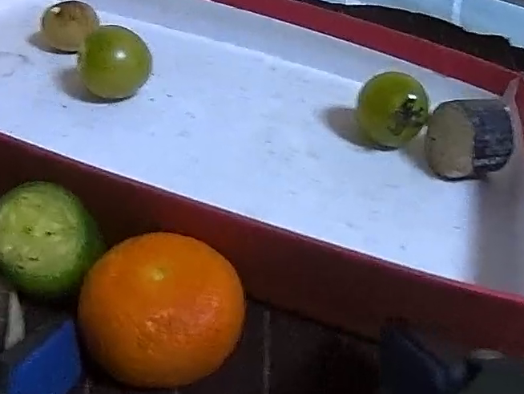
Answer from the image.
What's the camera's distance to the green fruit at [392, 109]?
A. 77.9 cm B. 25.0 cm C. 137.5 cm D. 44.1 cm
B.
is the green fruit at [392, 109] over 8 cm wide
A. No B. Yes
A.
